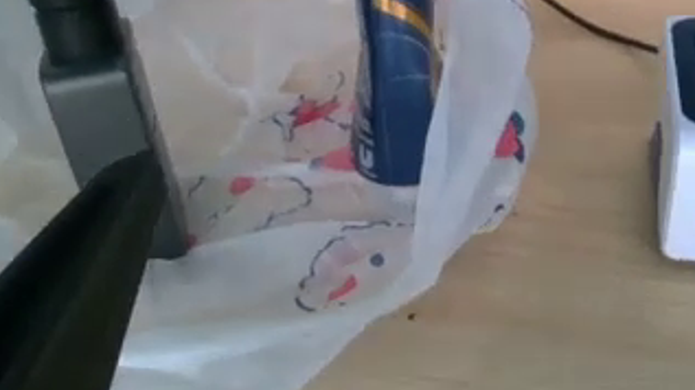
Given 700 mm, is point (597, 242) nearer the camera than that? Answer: yep
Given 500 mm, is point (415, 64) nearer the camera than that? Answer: yep
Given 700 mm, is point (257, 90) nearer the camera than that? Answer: yep
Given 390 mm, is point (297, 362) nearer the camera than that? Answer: yep
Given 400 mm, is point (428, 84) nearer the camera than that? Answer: yep
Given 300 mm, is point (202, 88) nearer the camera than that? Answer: nope
